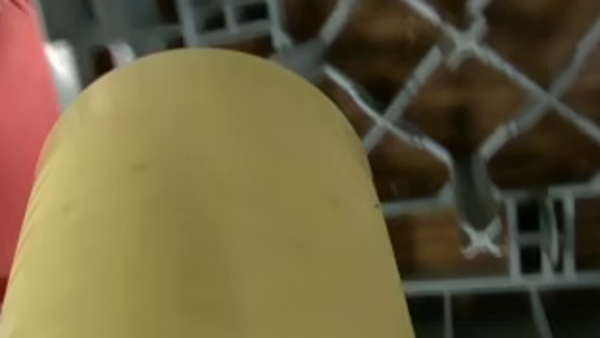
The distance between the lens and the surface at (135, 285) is 73 mm.
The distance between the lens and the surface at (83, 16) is 190 mm.
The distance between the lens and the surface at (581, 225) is 253 mm.
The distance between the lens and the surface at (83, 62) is 182 mm.
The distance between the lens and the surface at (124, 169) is 88 mm.
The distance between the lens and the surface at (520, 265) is 256 mm.
